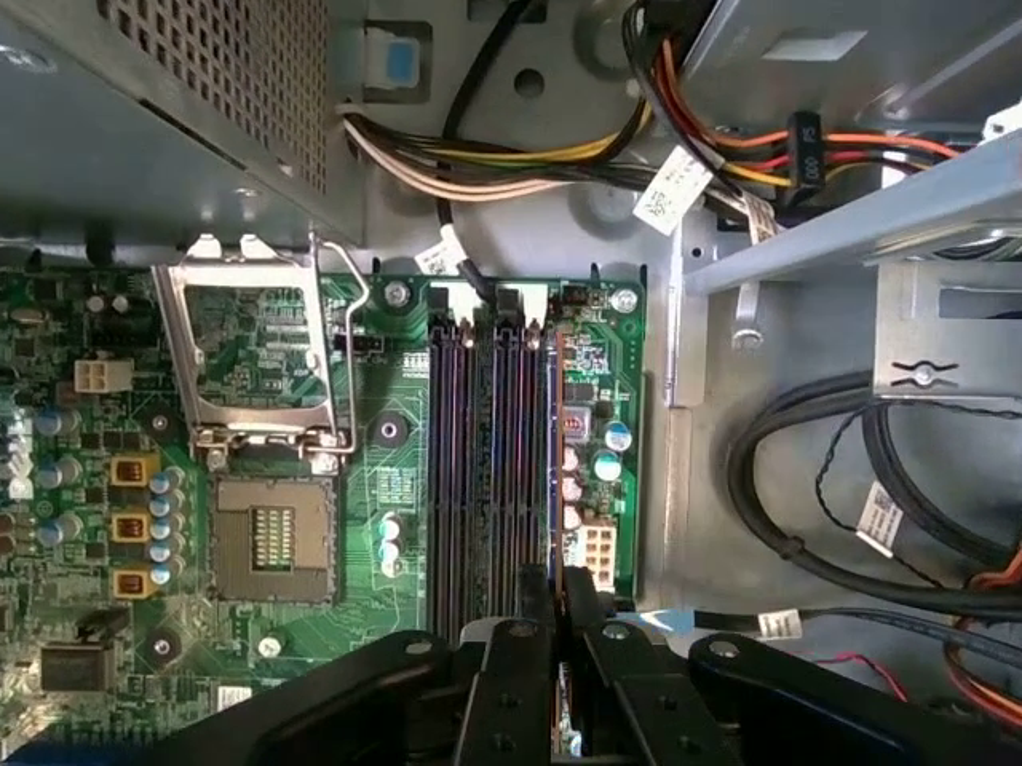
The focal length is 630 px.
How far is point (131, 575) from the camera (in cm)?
20.0
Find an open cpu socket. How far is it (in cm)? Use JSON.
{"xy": [275, 535], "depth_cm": 20.5}
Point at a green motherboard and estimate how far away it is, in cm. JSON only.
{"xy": [98, 479], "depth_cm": 20.5}
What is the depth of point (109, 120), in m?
0.090
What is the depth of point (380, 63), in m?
0.205
